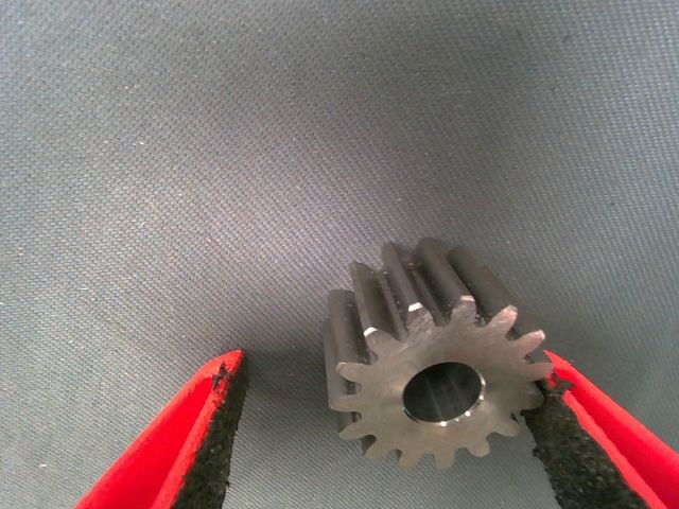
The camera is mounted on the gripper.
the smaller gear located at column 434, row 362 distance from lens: 7.3cm
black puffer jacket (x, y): not visible
